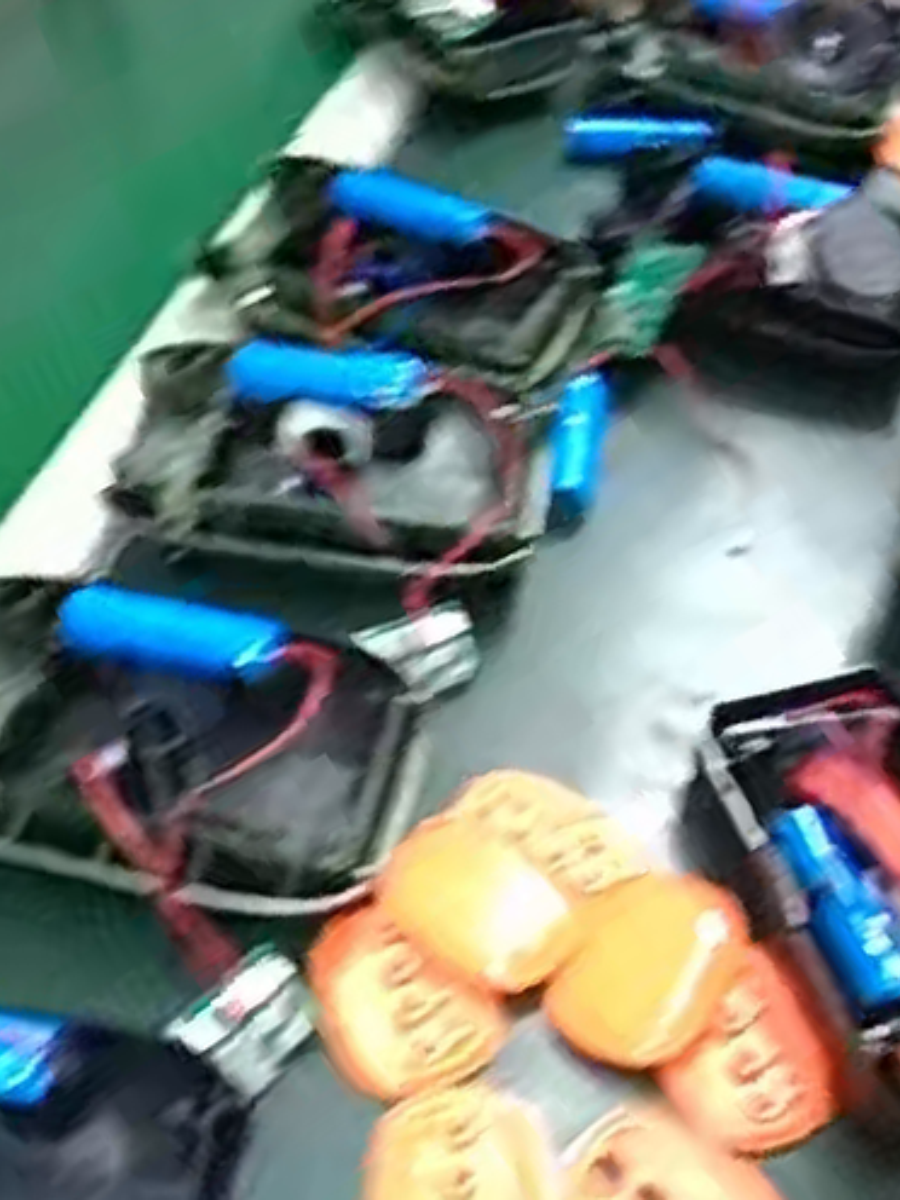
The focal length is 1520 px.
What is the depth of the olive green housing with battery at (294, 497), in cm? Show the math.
Opposite edges: (113, 462), (533, 532)
Real size ≈ 15.9 cm
Apparent size = √((533 − 113)² + (532 − 462)²) = 426 px
Depth = focal length × real size ÷ apparent size = 1520 × 15.9 ÷ 426 = 56.7 cm
